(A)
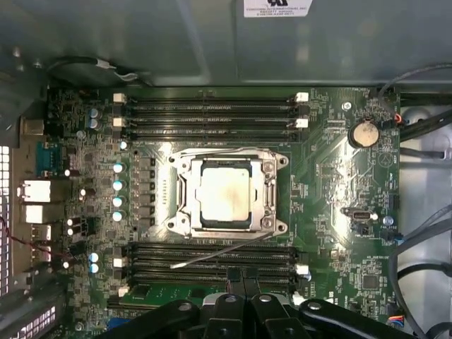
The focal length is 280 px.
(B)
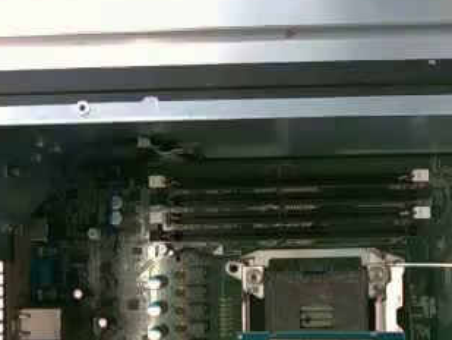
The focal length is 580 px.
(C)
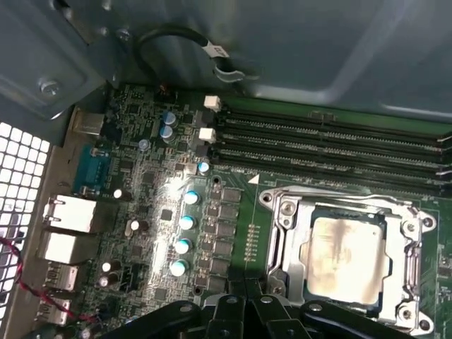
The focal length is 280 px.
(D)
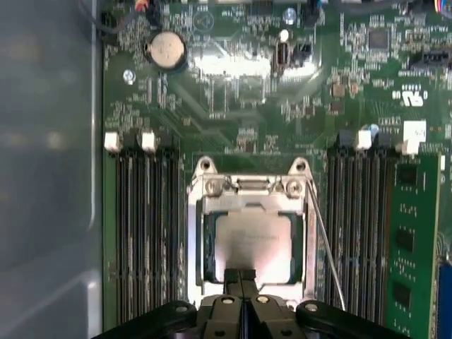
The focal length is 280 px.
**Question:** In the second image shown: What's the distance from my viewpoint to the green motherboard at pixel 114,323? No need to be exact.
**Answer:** around 0.34 m

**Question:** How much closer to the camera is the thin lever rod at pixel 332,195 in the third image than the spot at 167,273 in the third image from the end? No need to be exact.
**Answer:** 0.17 m

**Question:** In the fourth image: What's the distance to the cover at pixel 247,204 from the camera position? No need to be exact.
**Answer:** around 0.16 m

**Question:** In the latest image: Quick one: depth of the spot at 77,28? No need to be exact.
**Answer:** around 0.14 m

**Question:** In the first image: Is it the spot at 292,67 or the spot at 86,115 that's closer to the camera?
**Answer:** the spot at 292,67

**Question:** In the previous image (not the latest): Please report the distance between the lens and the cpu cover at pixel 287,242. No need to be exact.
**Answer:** around 0.16 m

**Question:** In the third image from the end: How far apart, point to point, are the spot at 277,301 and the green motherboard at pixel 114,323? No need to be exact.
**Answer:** around 0.10 m

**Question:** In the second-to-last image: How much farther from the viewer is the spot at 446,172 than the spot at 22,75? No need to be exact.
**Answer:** around 0.06 m

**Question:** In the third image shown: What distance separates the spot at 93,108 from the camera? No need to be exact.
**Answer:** around 0.17 m

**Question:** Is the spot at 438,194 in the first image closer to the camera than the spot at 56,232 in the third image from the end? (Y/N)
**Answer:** Y

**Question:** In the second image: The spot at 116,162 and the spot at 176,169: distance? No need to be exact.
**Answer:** around 0.04 m

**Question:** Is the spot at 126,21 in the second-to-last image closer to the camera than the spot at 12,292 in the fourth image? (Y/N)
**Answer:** N

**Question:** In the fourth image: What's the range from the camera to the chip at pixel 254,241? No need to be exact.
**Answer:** around 0.16 m

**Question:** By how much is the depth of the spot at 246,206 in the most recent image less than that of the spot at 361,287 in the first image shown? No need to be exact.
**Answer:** 0.07 m

